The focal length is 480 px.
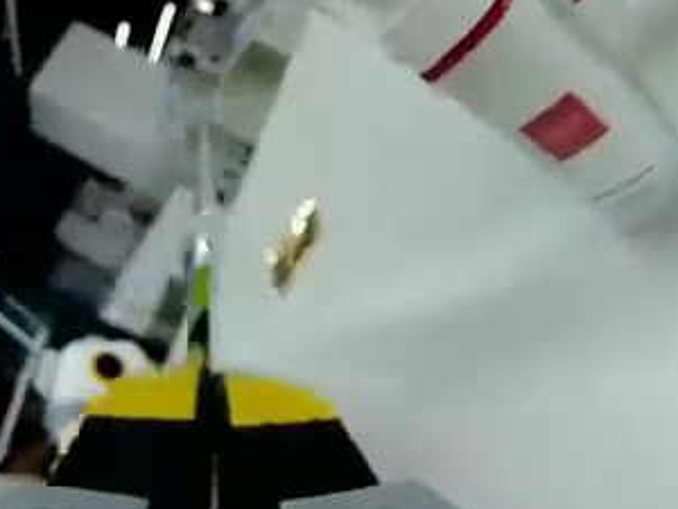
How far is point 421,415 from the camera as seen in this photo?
6.81 inches

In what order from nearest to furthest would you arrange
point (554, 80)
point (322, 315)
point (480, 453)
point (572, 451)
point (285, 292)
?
point (554, 80), point (572, 451), point (480, 453), point (322, 315), point (285, 292)

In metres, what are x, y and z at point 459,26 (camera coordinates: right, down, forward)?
(0.023, -0.038, 0.076)

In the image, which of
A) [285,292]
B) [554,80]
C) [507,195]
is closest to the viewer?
[554,80]

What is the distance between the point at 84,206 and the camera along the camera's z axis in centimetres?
445.5

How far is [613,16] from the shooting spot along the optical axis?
121 millimetres

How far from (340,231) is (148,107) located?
12.757 feet

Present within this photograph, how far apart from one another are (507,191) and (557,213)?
3.2 centimetres

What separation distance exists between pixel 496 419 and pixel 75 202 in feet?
16.842

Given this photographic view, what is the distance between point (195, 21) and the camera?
12.682ft

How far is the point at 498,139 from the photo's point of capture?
198 mm

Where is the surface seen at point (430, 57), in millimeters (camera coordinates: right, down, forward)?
(18, -35, 84)

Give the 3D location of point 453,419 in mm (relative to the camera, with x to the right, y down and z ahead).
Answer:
(42, 58, 159)

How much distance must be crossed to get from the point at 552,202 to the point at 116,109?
13.392 ft

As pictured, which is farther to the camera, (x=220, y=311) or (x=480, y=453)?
(x=220, y=311)

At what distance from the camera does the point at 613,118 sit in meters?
0.085

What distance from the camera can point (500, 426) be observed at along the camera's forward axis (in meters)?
0.139

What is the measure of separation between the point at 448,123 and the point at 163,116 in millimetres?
3911

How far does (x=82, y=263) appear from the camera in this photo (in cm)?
444.0

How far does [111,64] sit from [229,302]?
13.083 feet

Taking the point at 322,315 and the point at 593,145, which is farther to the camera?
the point at 322,315

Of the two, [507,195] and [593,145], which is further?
[507,195]

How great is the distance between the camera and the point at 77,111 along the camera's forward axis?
11.302 ft
